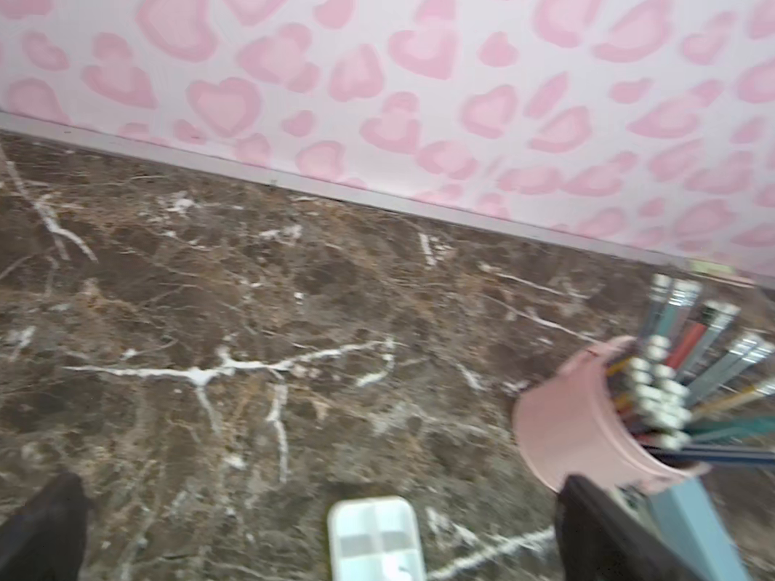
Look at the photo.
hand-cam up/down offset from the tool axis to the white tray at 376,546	Down 0.26 metres.
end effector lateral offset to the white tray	Right 0.04 metres.
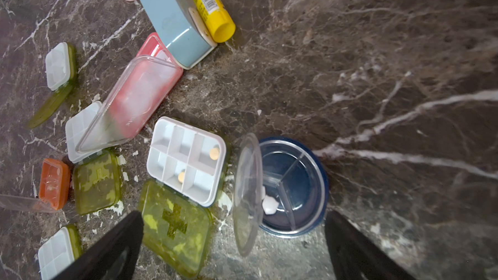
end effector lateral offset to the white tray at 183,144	Left 0.05 metres.
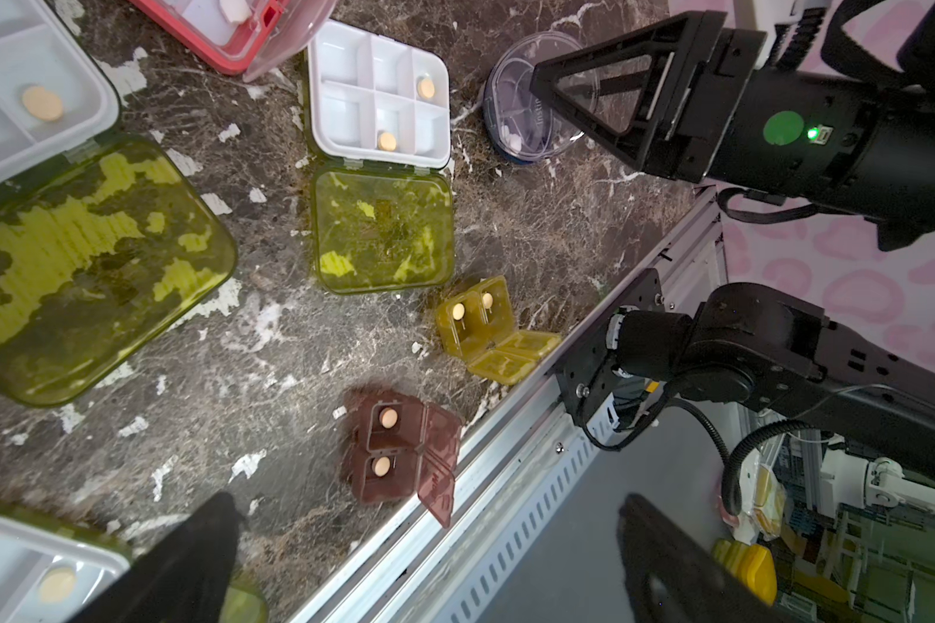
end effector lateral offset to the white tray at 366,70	Left 0.03 metres.
